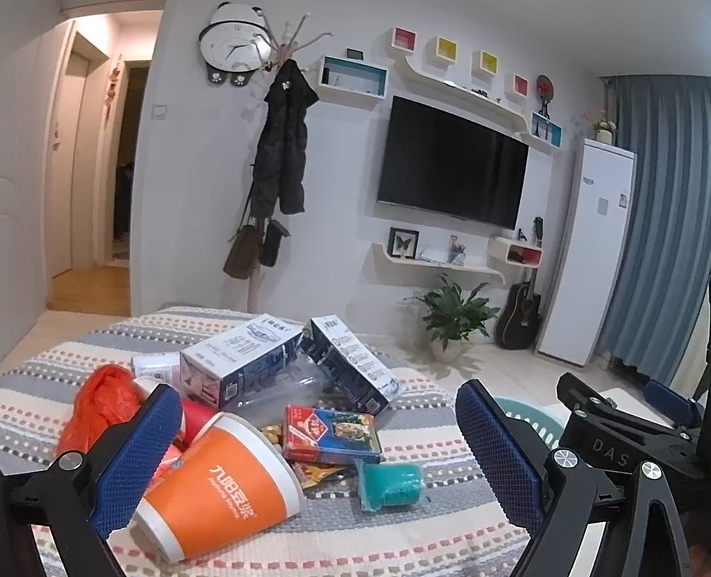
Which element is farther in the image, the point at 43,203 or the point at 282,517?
the point at 43,203

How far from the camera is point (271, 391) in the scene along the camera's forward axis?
1.043 ft

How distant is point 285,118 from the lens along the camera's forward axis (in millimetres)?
1304

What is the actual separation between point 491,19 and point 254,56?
1.67m

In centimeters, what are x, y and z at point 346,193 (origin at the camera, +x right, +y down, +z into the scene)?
(-4.2, -52.9, 190.5)

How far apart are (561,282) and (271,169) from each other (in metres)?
2.16

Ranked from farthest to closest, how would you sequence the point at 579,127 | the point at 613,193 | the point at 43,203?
the point at 579,127, the point at 613,193, the point at 43,203

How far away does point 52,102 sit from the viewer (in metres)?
1.42

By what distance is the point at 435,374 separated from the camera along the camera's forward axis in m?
1.99

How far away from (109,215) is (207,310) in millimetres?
3172

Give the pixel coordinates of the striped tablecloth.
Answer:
(320, 557)

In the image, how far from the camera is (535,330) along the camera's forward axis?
253.8 cm

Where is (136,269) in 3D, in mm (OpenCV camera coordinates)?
(-1211, -107, 1677)

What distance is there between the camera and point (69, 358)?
32.0 cm

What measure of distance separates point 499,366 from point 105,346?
231.4 cm

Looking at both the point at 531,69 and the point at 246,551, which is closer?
the point at 246,551

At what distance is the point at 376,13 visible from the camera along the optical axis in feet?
5.24

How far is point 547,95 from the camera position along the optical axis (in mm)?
2059
